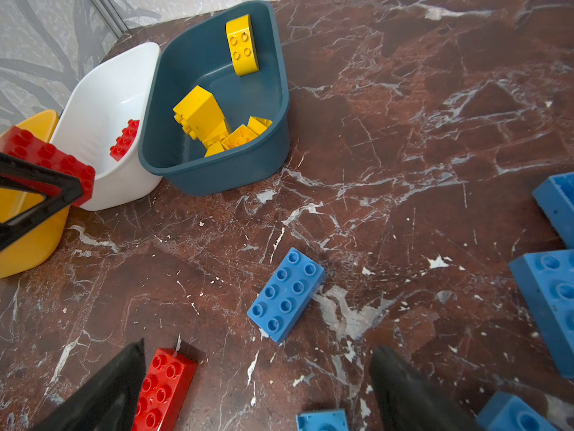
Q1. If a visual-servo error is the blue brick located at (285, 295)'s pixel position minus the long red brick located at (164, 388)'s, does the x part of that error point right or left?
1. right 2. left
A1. 1. right

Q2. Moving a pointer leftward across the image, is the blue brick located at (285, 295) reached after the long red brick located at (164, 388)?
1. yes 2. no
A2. 2. no

